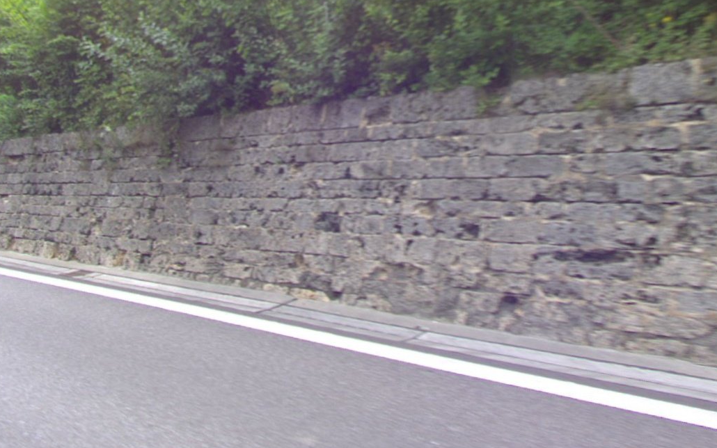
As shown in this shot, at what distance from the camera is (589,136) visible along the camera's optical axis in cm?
598

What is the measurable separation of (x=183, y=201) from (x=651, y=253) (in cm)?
650

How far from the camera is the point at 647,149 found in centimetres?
563

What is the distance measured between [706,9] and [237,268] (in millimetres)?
5873

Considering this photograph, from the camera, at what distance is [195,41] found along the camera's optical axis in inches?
402

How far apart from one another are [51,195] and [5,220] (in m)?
1.87

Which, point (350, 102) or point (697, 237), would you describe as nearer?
point (697, 237)

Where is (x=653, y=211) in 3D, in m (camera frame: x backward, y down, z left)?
(-5.54, -0.10, -2.35)

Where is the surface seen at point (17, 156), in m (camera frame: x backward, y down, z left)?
(-14.32, -1.35, 7.07)

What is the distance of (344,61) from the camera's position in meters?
8.52

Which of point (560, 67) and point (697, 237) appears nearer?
point (697, 237)

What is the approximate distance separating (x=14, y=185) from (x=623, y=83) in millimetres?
12373

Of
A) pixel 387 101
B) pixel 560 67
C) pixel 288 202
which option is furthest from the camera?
pixel 288 202

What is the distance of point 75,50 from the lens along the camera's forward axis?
488 inches

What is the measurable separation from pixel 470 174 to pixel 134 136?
6.47 metres

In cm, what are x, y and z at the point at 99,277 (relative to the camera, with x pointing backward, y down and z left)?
(-1032, 76, 382)

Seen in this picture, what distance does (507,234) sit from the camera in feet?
20.6

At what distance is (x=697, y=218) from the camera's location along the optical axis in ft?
17.4

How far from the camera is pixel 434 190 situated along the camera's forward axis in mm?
6973

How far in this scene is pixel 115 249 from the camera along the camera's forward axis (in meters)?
10.8

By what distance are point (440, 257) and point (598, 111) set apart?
1965 millimetres

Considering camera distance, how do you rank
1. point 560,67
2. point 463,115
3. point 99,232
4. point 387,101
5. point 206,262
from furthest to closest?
point 99,232
point 206,262
point 387,101
point 463,115
point 560,67

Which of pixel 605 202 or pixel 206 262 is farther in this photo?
pixel 206 262
